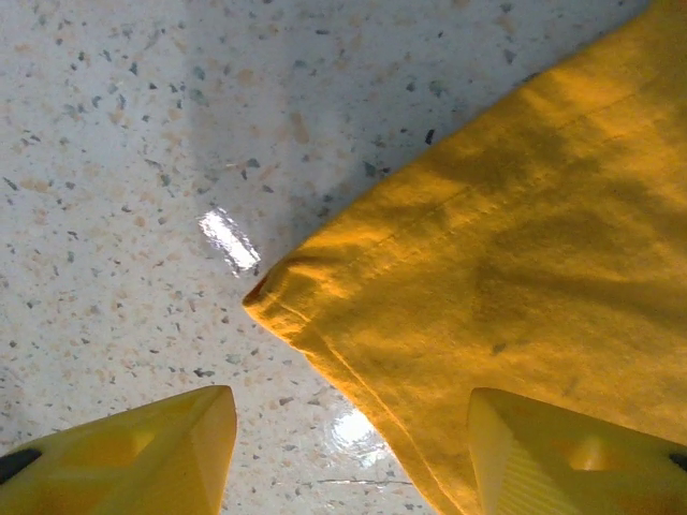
- the cloth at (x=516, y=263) depth (from camera) (centimetres): 10.1
- lateral correction for the cloth: right
